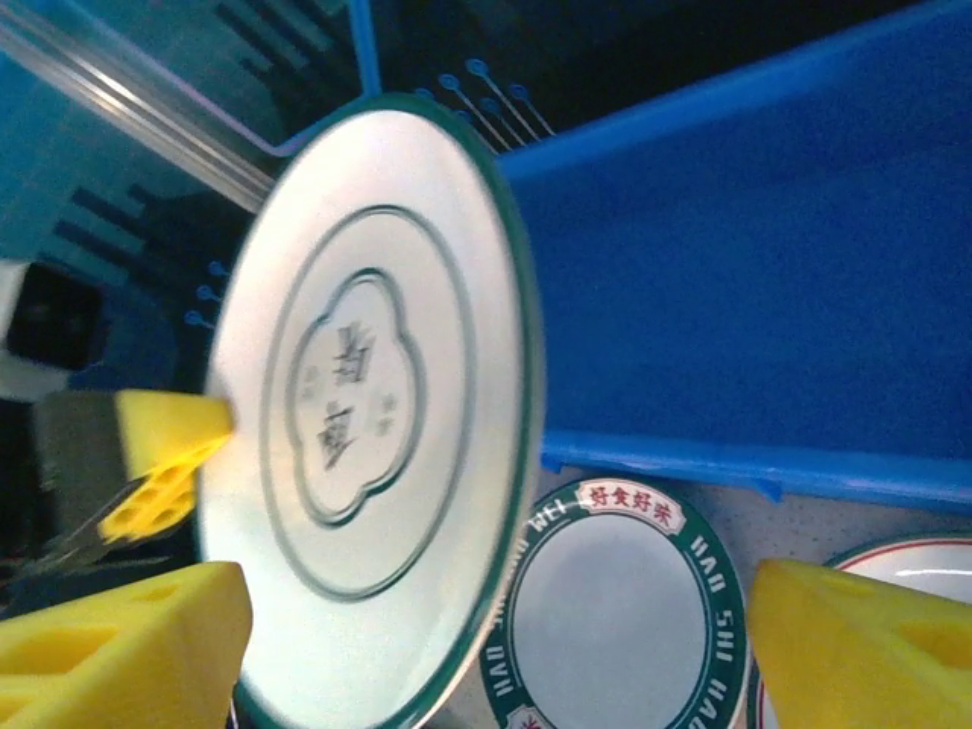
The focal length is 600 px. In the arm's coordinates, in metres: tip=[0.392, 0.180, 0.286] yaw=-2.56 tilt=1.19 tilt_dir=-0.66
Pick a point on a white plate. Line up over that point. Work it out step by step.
White plate: pixel (933, 565)
Where the gripper would land: (876, 715)
Gap right in the image: about 0.043 m
Gap up in the image: about 0.055 m
Image right, in the arm's axes = (cos(yaw), sin(yaw)) = (cos(-2.56), sin(-2.56)) = (-0.836, -0.549)
Image up, in the arm's axes = (-sin(yaw), cos(yaw)) = (0.549, -0.836)
Move = gap right * image right + gap up * image up = 0.043 * (-0.836, -0.549) + 0.055 * (0.549, -0.836) = (-0.006, -0.070) m
Target = tip + move = (0.392, 0.180) + (-0.006, -0.070) = (0.386, 0.110) m
Length of the move = sqrt((-0.006)^2 + (-0.070)^2) = 0.070 m
Lined up already (within 0.02 m)? 0.070 >= 0.02, so no
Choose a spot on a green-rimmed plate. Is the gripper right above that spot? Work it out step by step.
Green-rimmed plate: pixel (618, 626)
Where the gripper would land: (876, 715)
Gap right in the image: about -0.122 m
Gap up in the image: about 0.054 m
Image right, in the arm's axes = (cos(yaw), sin(yaw)) = (cos(-2.56), sin(-2.56)) = (-0.836, -0.549)
Image up, in the arm's axes = (-sin(yaw), cos(yaw)) = (0.549, -0.836)
Move = gap right * image right + gap up * image up = -0.122 * (-0.836, -0.549) + 0.054 * (0.549, -0.836) = (0.132, 0.022) m
Target = tip + move = (0.392, 0.180) + (0.132, 0.022) = (0.524, 0.202) m
Length of the move = sqrt(0.132^2 + 0.022^2) = 0.134 m
Lined up (within 0.02 m)? 0.134 >= 0.02, so no
